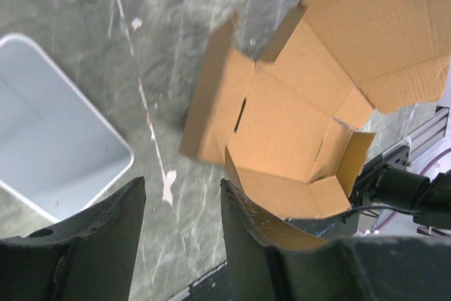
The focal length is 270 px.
(1) Give the along-axis distance from the fingertip plane to the grey tin at column 22, row 144. Roughly is fine.
Solution: 2 cm
(2) how much do we shift the wrist sideways to center the fingers on the grey tin at column 22, row 144
Roughly is fine.
Solution: 9 cm to the left
